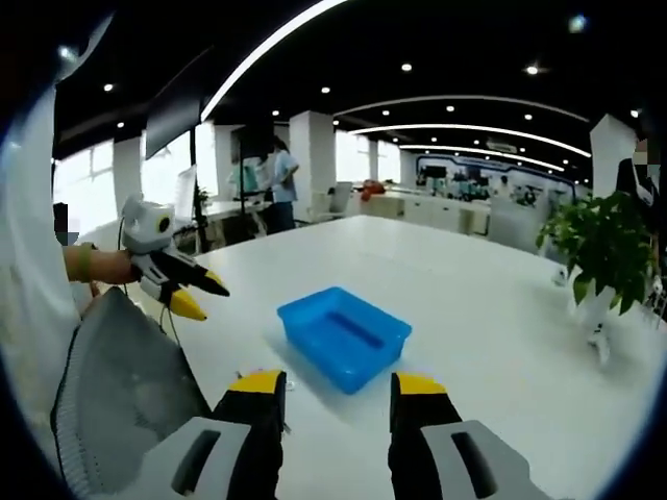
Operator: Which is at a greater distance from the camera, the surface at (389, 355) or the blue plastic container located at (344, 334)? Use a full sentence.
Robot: In this photo, of the surface at (389, 355) and the blue plastic container located at (344, 334), the more distant one is the blue plastic container located at (344, 334).
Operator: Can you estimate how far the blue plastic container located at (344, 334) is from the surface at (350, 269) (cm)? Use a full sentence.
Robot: The estimated distance from the blue plastic container located at (344, 334) to the surface at (350, 269) is 27.0 cm.
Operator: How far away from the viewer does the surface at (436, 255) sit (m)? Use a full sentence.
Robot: From the viewpoint of this photo, the surface at (436, 255) is 0.682 m away.
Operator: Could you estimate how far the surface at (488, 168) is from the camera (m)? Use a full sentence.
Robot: Measured from the camera, the surface at (488, 168) is 3.983 m away.
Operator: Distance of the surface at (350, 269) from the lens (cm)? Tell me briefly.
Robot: The depth of the surface at (350, 269) is 58.7 cm.
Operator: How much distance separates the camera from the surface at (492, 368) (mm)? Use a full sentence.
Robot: The surface at (492, 368) lies at roughly 242 mm from the camera.
